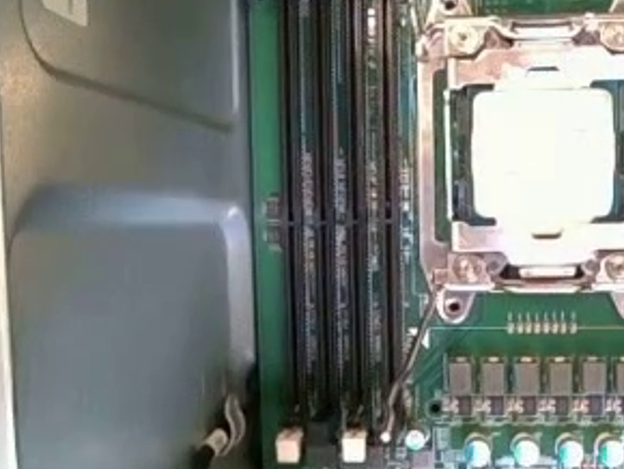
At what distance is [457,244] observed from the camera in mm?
256

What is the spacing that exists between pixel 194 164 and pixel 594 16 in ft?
0.412

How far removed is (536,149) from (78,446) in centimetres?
15.2

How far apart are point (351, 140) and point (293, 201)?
0.086 ft

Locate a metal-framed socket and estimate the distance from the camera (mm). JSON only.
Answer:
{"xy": [446, 67], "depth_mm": 261}

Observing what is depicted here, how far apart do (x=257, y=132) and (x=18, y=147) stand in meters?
0.128

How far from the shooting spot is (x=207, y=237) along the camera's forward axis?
0.251 meters

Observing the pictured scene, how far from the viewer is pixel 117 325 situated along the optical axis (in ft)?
0.637

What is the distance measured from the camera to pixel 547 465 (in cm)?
25.9

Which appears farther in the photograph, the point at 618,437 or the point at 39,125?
the point at 618,437

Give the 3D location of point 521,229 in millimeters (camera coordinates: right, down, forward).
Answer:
(64, -2, 252)

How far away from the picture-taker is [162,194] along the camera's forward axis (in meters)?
0.218

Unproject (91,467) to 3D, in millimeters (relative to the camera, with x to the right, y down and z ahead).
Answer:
(-45, 49, 182)

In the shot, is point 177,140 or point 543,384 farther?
point 543,384

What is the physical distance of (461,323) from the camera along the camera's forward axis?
0.265 m

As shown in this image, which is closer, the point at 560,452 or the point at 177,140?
the point at 177,140

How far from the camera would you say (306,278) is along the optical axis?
27.5cm

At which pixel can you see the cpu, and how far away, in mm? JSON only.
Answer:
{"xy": [551, 153], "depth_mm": 250}

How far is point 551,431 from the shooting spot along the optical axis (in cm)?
25.8
